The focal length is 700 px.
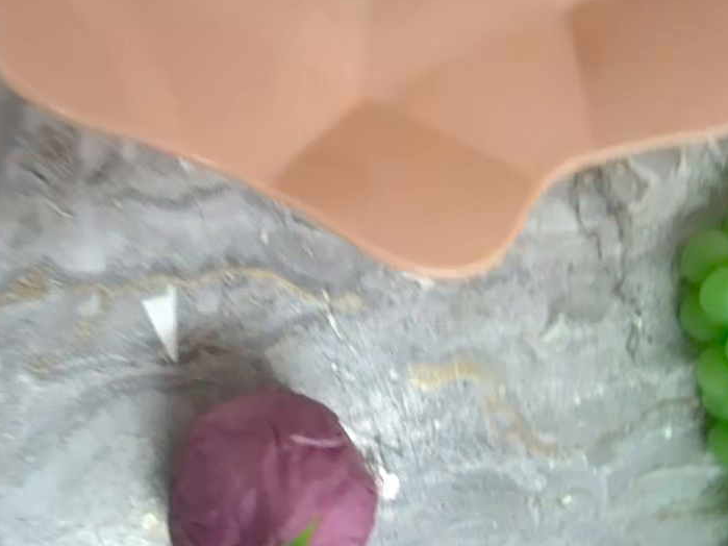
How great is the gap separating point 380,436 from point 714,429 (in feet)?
0.46

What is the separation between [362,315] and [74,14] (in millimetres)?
122

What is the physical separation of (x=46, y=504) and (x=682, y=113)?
7.68 inches

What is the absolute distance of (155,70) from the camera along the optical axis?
151 millimetres

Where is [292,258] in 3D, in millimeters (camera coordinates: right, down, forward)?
(-24, -3, 213)

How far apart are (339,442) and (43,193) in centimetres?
10.0

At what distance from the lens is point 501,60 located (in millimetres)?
201

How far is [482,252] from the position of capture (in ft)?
0.53

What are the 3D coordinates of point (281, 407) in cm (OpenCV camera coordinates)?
(-2.3, 3.4, 18.3)

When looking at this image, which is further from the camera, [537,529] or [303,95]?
[537,529]

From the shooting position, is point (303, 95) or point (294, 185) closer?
point (294, 185)

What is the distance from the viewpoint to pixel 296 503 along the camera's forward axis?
6.51 inches

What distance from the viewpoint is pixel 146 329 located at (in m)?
0.20

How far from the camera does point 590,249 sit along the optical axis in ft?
0.86

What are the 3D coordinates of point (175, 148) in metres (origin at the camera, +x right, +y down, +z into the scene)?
(-0.040, -0.024, 0.141)

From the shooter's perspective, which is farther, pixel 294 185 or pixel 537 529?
pixel 537 529

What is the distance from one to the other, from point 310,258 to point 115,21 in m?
0.09

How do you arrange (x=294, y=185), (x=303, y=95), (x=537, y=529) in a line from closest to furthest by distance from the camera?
1. (x=294, y=185)
2. (x=303, y=95)
3. (x=537, y=529)

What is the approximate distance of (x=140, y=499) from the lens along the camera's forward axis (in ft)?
0.66

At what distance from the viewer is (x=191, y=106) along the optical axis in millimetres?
153

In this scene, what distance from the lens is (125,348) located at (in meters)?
0.19

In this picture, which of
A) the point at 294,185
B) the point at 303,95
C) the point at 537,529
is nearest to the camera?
the point at 294,185

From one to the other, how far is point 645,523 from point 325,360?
153 millimetres
